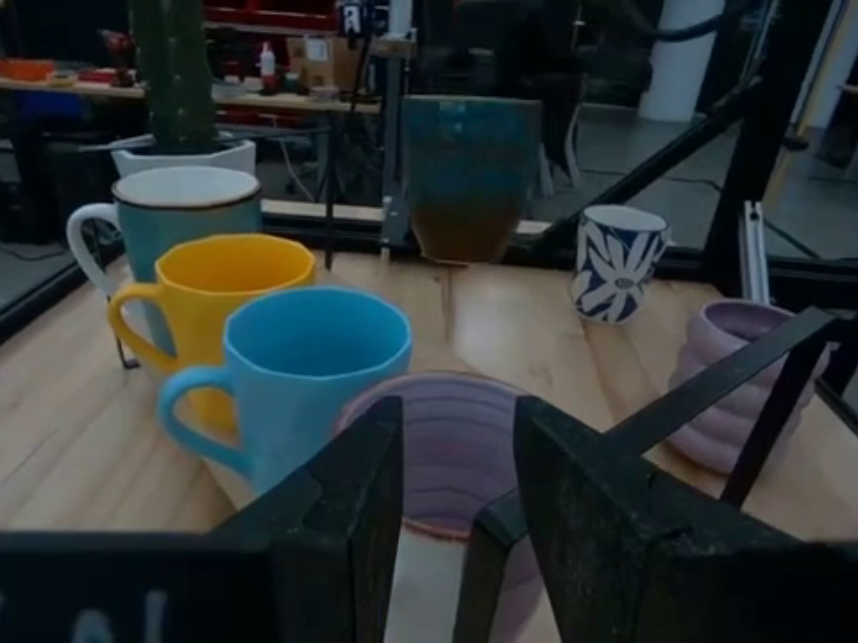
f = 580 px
To reach the white handle, the hand has to go left.
Along the tool axis, the white handle sits beyond the tool tip by 29.7 centimetres.
Straight-line range from the fingertips to the blue mug near (317, 340): 21.4 centimetres.
